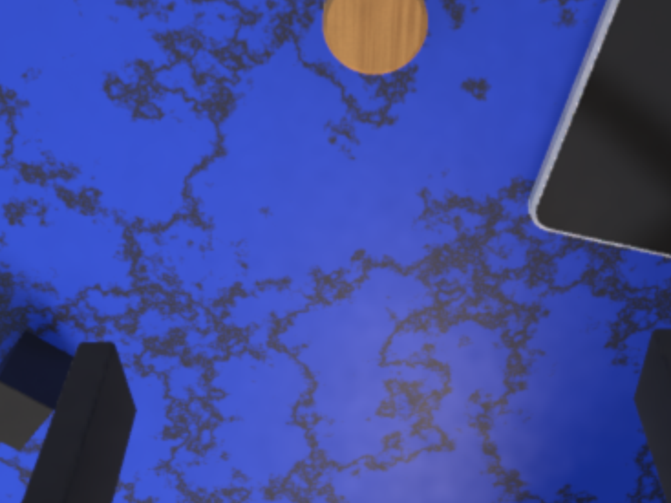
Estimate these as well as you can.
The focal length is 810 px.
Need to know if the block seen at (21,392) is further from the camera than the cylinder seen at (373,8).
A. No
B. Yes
B
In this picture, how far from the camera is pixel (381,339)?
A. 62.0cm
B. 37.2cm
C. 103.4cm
B
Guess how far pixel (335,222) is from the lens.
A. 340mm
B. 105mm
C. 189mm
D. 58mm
A
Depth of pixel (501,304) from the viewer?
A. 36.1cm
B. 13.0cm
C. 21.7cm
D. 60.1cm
A
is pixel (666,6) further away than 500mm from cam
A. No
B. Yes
A
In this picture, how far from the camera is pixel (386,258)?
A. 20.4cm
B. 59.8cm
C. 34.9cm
C
